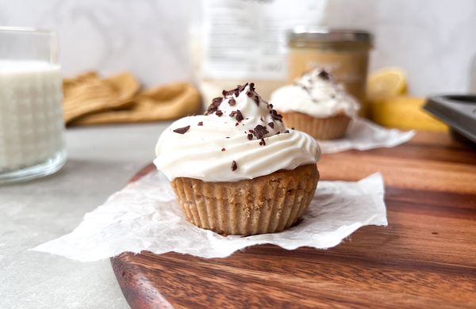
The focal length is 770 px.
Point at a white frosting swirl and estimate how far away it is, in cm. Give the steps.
Pixel: (233, 143)
Opposite edges: (155, 149), (311, 138)
Size in the image = sqrt((311 - 155)**2 + (149 - 138)**2) = 156 px
True size ~ 7.8 cm
Depth = focal length * true size / size in the image = 770 * 7.8 / 156 = 38.5 cm
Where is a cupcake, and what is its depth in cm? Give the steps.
Pixel: (239, 165)
Opposite edges: (160, 137), (312, 192)
Size in the image = sqrt((312 - 160)**2 + (192 - 137)**2) = 162 px
True size ~ 8.1 cm
Depth = focal length * true size / size in the image = 770 * 8.1 / 162 = 38.5 cm
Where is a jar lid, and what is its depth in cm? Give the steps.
Pixel: (328, 35)
Opposite edges: (288, 32), (372, 37)
Size in the image = sqrt((372 - 288)**2 + (37 - 32)**2) = 84 px
True size ~ 6.6 cm
Depth = focal length * true size / size in the image = 770 * 6.6 / 84 = 60.5 cm
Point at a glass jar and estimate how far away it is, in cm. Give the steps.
Pixel: (332, 55)
Opposite edges: (288, 38), (366, 70)
Size in the image = sqrt((366 - 288)**2 + (70 - 38)**2) = 84 px
True size ~ 6.8 cm
Depth = focal length * true size / size in the image = 770 * 6.8 / 84 = 62.3 cm
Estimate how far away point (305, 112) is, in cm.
56.3
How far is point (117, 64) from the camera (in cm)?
73.8
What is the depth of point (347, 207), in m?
0.413
